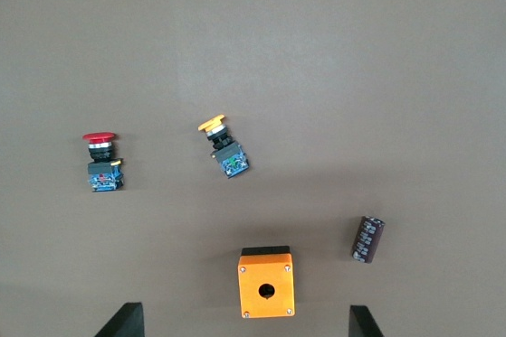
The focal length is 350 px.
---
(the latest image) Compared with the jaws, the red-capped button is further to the left in the image.
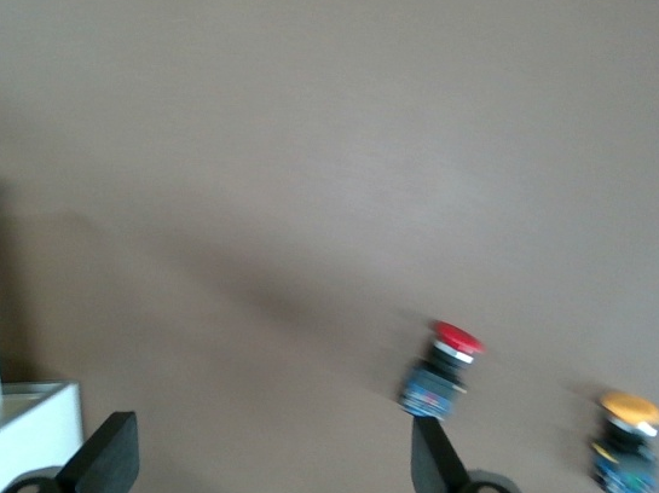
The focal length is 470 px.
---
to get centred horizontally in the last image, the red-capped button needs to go left.
